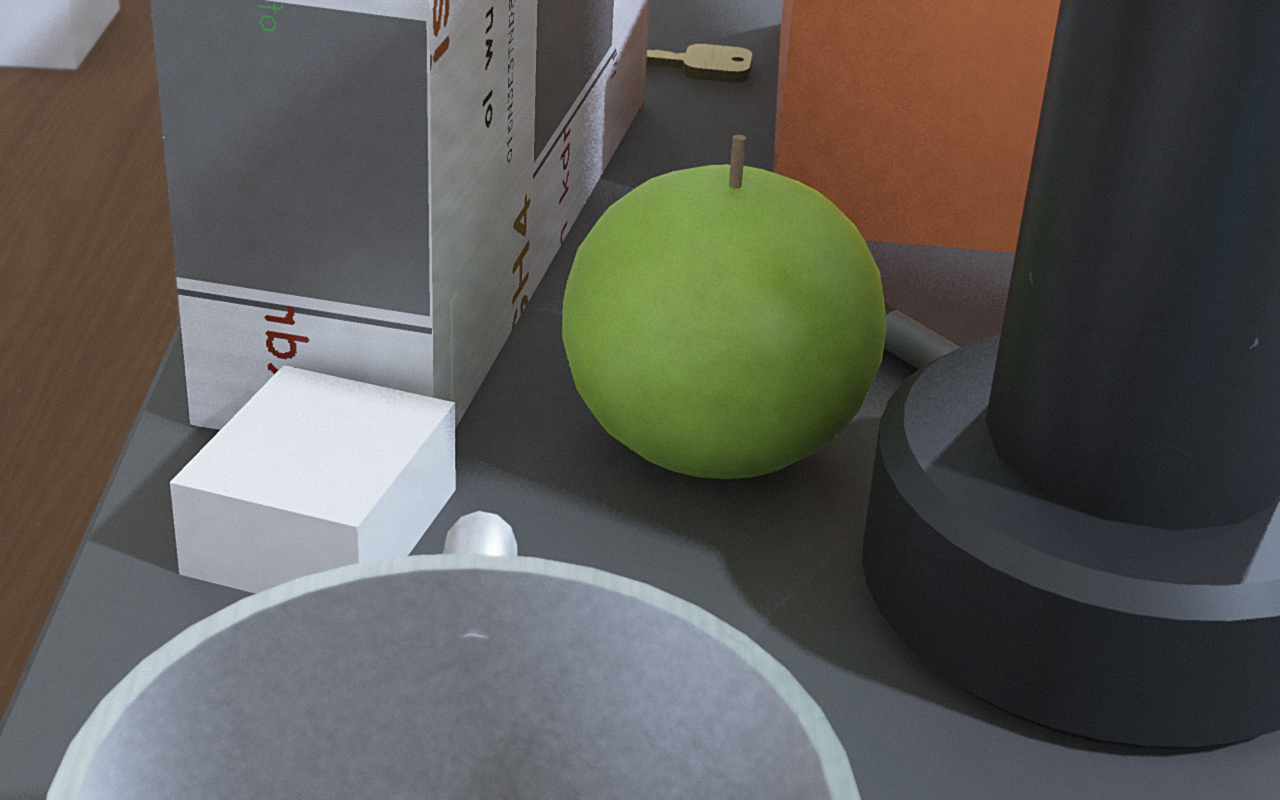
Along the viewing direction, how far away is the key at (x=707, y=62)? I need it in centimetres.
Roughly 56.0 centimetres from the viewpoint.
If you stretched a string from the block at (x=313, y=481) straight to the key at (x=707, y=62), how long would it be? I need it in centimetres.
27.0 centimetres or so.
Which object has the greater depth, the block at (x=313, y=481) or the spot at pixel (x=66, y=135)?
The spot at pixel (x=66, y=135) is farther.
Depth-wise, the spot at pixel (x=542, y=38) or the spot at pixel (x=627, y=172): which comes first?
It's the spot at pixel (x=542, y=38).
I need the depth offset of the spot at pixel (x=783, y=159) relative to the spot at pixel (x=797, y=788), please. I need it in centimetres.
It's 25.6 centimetres farther away.
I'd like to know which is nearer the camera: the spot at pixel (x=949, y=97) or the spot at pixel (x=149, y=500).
The spot at pixel (x=149, y=500), it seems.
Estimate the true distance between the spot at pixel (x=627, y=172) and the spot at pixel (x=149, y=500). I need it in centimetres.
Approximately 18.7 centimetres.
